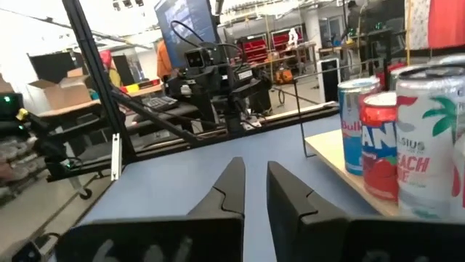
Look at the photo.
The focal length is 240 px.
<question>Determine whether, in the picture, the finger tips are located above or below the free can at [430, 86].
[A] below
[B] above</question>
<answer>[A] below</answer>
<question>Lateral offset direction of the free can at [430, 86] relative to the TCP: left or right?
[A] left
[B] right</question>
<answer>[B] right</answer>
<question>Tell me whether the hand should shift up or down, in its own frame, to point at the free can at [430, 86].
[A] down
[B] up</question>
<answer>[B] up</answer>
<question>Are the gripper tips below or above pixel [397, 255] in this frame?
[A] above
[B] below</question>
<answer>[A] above</answer>
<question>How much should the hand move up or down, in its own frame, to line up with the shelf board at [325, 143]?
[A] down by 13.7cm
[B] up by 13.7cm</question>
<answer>[A] down by 13.7cm</answer>
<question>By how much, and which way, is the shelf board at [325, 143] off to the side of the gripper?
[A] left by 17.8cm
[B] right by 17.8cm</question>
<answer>[B] right by 17.8cm</answer>
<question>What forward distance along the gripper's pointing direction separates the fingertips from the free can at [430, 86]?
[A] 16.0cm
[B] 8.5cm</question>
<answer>[B] 8.5cm</answer>
